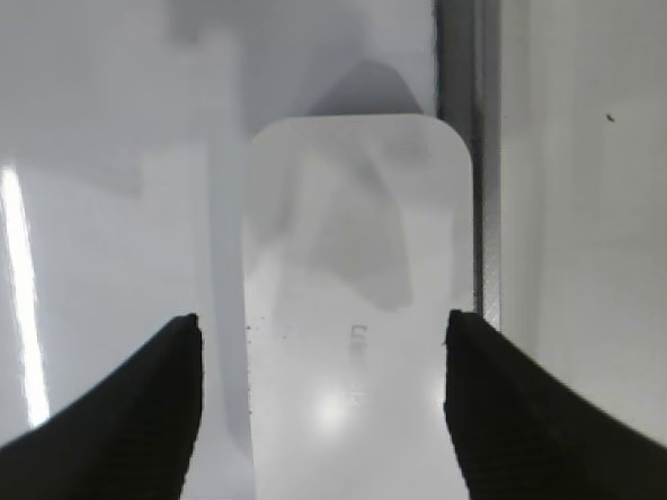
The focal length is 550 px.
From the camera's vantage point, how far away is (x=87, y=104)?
0.17 metres

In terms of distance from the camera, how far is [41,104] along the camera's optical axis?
17.2 centimetres

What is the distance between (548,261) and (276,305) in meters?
0.09

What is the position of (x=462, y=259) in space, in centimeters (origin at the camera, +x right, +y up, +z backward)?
(3.3, -0.2, -14.4)

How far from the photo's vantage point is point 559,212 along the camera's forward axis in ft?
0.58

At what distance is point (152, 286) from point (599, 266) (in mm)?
146

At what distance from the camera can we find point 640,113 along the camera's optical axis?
0.557 feet

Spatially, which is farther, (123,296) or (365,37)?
(123,296)

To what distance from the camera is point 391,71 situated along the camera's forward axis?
16.5 cm

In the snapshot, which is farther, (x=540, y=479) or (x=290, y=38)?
(x=290, y=38)

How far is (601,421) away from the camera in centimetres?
7.9

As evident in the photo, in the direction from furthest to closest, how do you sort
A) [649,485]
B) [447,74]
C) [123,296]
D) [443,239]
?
[123,296], [447,74], [443,239], [649,485]

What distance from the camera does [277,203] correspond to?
14.6 centimetres

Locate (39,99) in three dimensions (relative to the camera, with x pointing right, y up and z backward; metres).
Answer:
(-0.092, 0.047, -0.172)

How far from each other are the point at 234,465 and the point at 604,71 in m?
0.18

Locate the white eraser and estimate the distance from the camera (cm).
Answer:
(357, 310), 14.6 cm

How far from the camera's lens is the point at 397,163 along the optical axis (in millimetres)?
144

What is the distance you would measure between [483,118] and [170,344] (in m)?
0.12
